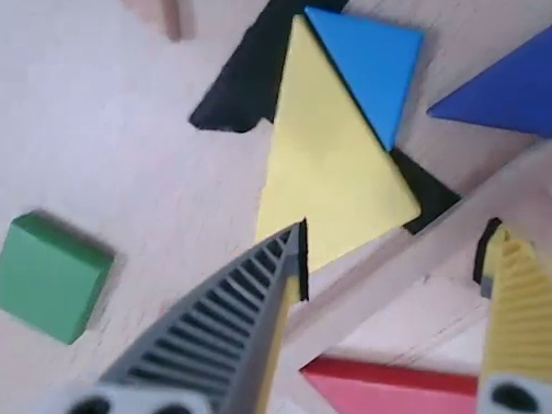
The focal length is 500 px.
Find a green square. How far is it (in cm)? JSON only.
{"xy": [49, 276], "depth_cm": 16.5}
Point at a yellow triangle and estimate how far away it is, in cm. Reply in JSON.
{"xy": [323, 165], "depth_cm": 14.6}
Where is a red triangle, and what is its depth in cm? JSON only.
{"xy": [398, 395], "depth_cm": 16.3}
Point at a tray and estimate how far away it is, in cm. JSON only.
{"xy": [456, 236], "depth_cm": 14.5}
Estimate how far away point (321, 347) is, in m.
0.161
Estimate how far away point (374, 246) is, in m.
0.153
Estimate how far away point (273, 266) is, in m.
0.108
